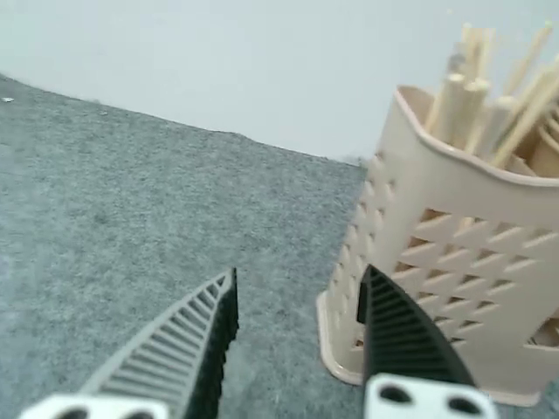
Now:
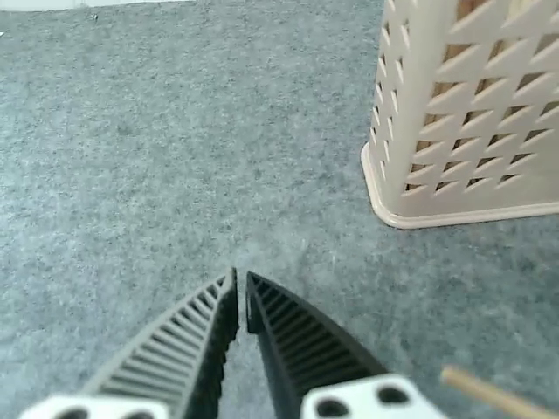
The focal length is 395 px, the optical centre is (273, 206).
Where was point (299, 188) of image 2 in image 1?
[256, 318]
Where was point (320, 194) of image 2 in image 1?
[276, 328]
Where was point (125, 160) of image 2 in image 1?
[93, 246]
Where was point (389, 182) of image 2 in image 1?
[342, 333]
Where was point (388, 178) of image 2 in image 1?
[341, 329]
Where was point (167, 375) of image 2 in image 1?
on the gripper
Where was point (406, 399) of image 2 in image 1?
on the gripper
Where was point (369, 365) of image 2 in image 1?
on the gripper
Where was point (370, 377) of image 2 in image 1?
on the gripper
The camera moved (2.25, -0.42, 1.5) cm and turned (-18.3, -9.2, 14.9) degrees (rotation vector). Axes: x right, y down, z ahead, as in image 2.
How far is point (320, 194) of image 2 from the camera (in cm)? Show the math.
Same point in image 1: (276, 328)
Lens distortion: small
With the camera's turn undone = (276, 328) rotated by (18.3, 9.2, -14.9) degrees = (353, 187)
Parallax in x = 353 - 320 = 33 px
Pixels from centre = 353 - 273 = 80 px
Depth = (focal length * move right - pixels from centre * move ahead) / parallax = (395 * 2.25 - 80 * 1.5) / 33 = (888.75 - 120) / 33 = 768.75 / 33 = 23.3 cm
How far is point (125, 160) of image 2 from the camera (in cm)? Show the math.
Same point in image 1: (93, 246)
Lens distortion: small
With the camera's turn undone = (93, 246) rotated by (18.3, 9.2, -14.9) degrees = (164, 156)
Parallax in x = 164 - 125 = 39 px
Pixels from centre = 164 - 273 = -109 px
Depth = (focal length * move right - pixels from centre * move ahead) / parallax = (395 * 2.25 - (-109) * 1.5) / 39 = (888.75 - (-163.5)) / 39 = 1052.25 / 39 = 27.0 cm
